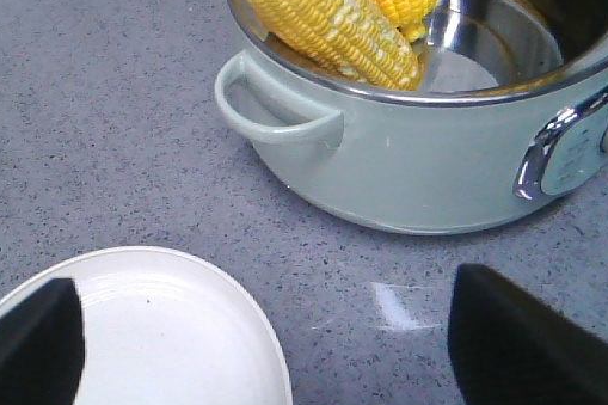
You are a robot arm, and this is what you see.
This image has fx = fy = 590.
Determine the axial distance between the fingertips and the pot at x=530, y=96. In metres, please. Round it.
0.15
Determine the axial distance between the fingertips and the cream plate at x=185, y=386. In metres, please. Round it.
0.16
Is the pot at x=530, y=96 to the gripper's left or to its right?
right
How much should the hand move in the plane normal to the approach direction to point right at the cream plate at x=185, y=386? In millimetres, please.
41 left, then 162 down
